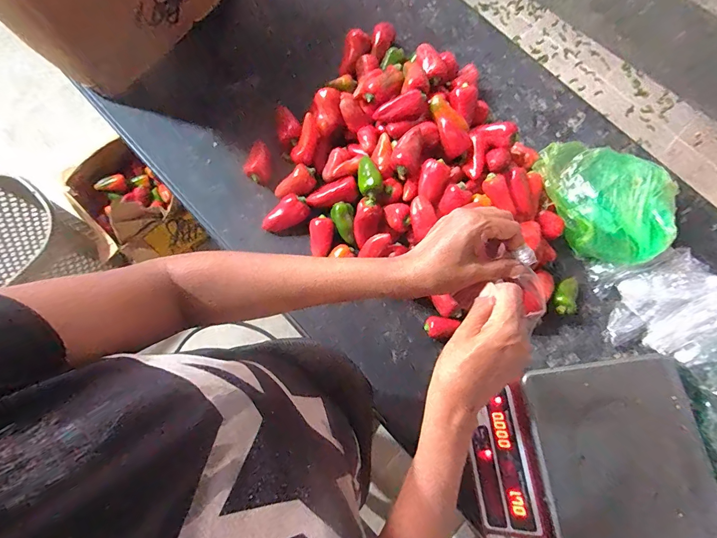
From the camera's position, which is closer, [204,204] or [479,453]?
[479,453]

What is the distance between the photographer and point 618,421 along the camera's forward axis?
20.43 inches

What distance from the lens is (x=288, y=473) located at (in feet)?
0.82

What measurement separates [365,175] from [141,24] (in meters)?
0.50

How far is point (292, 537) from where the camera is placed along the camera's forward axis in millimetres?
222

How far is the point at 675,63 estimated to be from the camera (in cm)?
152.8

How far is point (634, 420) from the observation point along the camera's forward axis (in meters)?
0.52

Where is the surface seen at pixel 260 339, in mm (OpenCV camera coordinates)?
(-127, 91, 487)

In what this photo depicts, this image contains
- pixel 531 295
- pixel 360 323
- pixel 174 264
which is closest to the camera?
pixel 174 264

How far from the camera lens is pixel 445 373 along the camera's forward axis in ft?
1.08

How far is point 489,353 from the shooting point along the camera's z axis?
31.7 cm

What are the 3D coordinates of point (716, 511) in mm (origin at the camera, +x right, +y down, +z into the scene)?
(478, 324, 495)

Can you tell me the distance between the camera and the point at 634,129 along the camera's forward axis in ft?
5.07

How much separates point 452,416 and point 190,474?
20.7 centimetres

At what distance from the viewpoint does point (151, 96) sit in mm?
859

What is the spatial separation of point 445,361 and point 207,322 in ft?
0.74

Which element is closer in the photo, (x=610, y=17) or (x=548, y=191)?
(x=548, y=191)

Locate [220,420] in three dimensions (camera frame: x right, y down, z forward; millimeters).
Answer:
(-86, 95, 235)

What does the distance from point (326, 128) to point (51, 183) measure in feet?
5.37

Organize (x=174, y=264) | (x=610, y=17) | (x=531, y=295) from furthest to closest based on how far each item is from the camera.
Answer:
(x=610, y=17) → (x=531, y=295) → (x=174, y=264)

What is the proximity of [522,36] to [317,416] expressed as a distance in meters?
1.94

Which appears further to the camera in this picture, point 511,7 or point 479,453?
point 511,7

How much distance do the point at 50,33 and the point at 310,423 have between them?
2.590 feet
